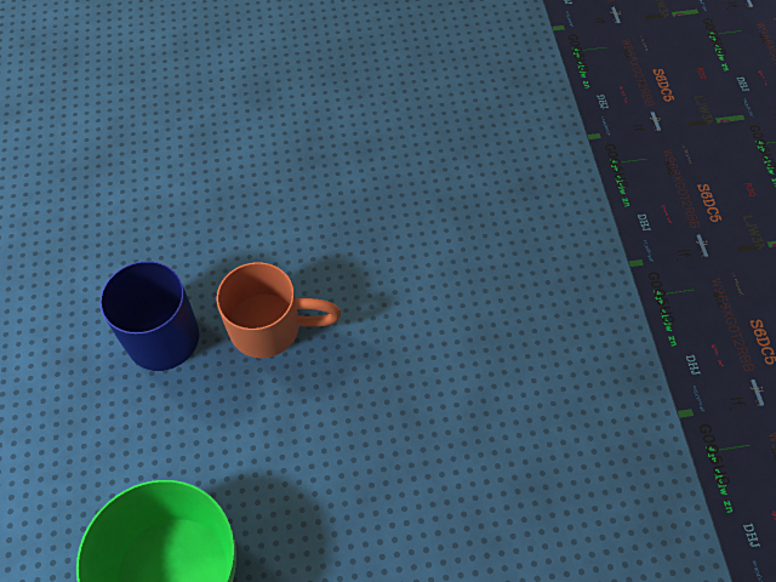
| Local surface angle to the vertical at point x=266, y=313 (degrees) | 90 degrees |
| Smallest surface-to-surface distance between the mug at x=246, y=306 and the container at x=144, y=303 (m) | 0.026 metres |
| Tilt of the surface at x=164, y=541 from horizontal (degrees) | 0 degrees |
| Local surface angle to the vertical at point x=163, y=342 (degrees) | 1 degree |
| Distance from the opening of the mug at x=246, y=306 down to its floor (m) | 0.057 metres |
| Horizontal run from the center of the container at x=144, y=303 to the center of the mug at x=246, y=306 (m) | 0.098 metres |
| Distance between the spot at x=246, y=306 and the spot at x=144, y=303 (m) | 0.098 metres |
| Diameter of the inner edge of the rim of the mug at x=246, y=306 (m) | 0.067 metres |
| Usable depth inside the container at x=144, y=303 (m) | 0.076 metres |
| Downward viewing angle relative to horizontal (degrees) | 61 degrees |
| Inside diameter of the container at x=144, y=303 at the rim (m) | 0.071 metres |
